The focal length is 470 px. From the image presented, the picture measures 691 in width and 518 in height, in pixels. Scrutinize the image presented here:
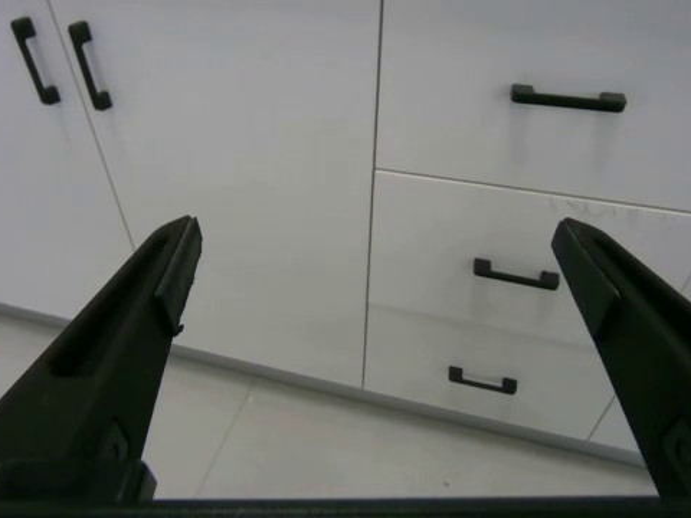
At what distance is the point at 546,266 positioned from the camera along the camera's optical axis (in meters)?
0.561

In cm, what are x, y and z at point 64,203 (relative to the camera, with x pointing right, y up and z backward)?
(-42.2, 8.2, -71.1)

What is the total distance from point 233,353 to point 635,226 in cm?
61.2

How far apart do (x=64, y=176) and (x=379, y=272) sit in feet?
1.547

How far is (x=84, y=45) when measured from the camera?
1.836ft

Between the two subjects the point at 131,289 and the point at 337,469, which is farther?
the point at 337,469

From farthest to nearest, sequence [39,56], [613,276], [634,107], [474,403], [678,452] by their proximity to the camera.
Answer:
[474,403], [39,56], [634,107], [613,276], [678,452]

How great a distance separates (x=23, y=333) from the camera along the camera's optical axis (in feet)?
3.109

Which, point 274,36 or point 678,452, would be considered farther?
point 274,36

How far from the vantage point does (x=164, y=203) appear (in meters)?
0.658

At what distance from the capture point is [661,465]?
8.8cm

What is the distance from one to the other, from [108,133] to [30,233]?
27.9 centimetres

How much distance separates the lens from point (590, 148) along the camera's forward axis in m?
0.477

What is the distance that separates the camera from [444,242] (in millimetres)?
579

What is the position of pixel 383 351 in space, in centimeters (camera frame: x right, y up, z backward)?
(5.7, -14.2, -71.3)

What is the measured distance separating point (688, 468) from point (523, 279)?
0.502 metres

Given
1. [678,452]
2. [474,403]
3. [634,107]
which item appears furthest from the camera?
[474,403]

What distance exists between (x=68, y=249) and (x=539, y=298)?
715mm

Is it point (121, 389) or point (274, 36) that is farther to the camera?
point (274, 36)

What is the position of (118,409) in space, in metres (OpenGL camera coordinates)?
(-0.040, -0.027, -0.083)

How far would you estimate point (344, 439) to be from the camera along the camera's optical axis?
79.1 cm

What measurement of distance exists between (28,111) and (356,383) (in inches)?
24.06

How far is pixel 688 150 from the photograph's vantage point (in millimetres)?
455
